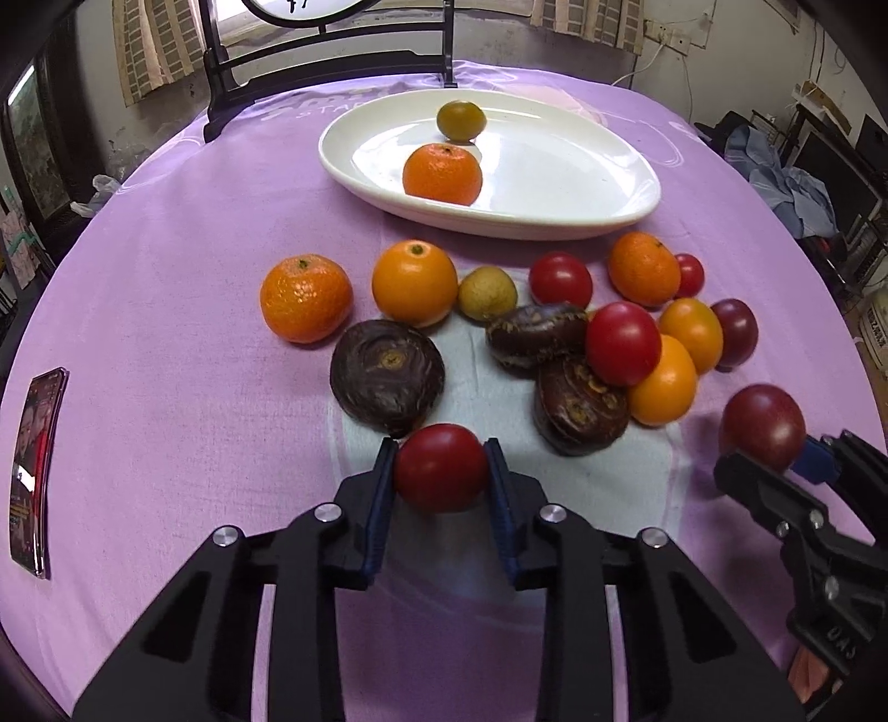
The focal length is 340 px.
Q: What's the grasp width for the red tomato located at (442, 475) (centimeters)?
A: roughly 3.0 cm
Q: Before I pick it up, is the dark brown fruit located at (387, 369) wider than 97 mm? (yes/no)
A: no
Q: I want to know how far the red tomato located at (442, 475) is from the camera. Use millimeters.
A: roughly 100 mm
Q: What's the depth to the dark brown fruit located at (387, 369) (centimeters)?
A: roughly 12.1 cm
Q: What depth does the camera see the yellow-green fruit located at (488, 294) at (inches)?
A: roughly 5.6 in
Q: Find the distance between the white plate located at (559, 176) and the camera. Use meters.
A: roughly 0.223 m
